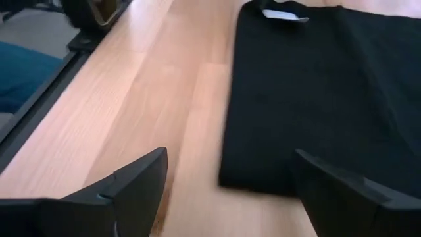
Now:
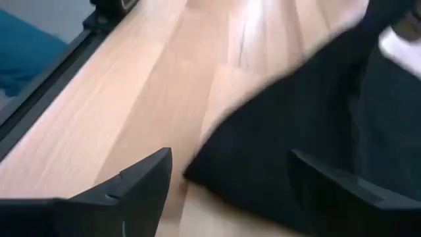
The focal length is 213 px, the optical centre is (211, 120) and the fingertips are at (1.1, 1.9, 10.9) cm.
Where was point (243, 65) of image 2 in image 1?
[229, 61]
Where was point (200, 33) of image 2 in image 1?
[183, 36]
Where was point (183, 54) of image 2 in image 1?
[166, 59]
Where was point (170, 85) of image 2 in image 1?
[152, 92]
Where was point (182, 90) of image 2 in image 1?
[165, 95]
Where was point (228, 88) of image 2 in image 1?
[213, 86]
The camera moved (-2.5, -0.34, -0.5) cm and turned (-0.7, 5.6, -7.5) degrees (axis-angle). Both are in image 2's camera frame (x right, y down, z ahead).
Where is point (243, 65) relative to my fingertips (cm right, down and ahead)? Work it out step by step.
In image 1: (229, 61)
Lens distortion: small
Corrected for the turn = (229, 61) rotated by (0.7, -5.6, 7.5) degrees = (216, 60)
Disparity in x = 216 - 243 = -27 px
Pixels from centre = 216 - 211 = 5 px
Depth = (focal length · move right - pixels from centre · move ahead) / disparity = (213 · (-2.5) - 5 · (-0.5)) / (-27) = (-532.5 - (-2.5)) / (-27) = -530 / (-27) = 19.6 cm
Right of the camera = (x - centre x) · depth / focal length = (243 - 211) · 19.6 / 213 = 2.9 cm
Down from the camera = (y - centre y) · depth / focal length = (65 - 120) · 19.6 / 213 = -5.1 cm
From the fingertips = (right, down, depth) - fingertips = (2.9, -5.1, 19.6) - (1.1, 1.9, 10.9) = (1.8, -7.0, 8.7) cm
Would the fingertips close on that exact spot? no
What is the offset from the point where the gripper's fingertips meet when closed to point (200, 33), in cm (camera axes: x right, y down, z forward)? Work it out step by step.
In image 1: (183, 36)
Lens distortion: small
Corrected for the turn = (183, 36) rotated by (0.7, -5.6, 7.5) degrees = (173, 27)
Disparity in x = 173 - 200 = -27 px
Pixels from centre = 173 - 211 = -38 px
Depth = (focal length · move right - pixels from centre · move ahead) / disparity = (213 · (-2.5) - (-38) · (-0.5)) / (-27) = (-532.5 - 19) / (-27) = -551.5 / (-27) = 20.4 cm
Right of the camera = (x - centre x) · depth / focal length = (200 - 211) · 20.4 / 213 = -1.1 cm
Down from the camera = (y - centre y) · depth / focal length = (33 - 120) · 20.4 / 213 = -8.3 cm
From the fingertips = (right, down, depth) - fingertips = (-1.1, -8.3, 20.4) - (1.1, 1.9, 10.9) = (-2.2, -10.2, 9.5) cm
Would the fingertips close on that exact spot? no
